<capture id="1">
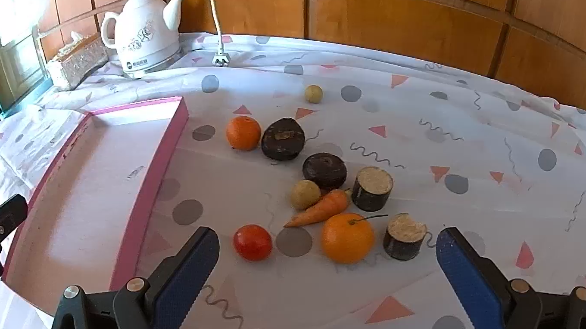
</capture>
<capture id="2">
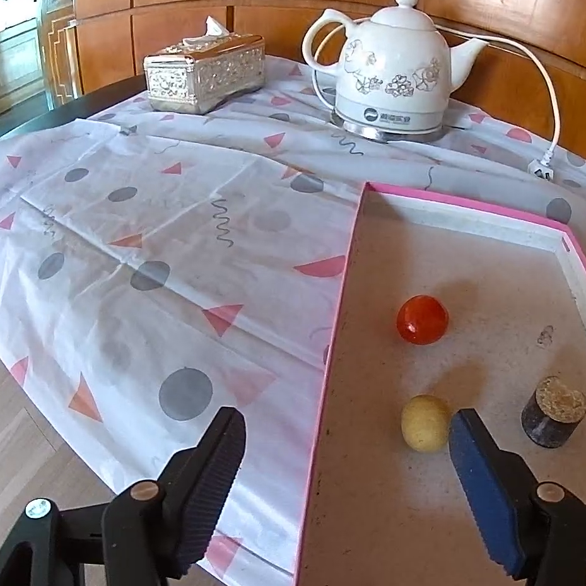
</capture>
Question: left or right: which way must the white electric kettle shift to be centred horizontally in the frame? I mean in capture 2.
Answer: left

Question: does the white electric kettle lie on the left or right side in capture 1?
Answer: left

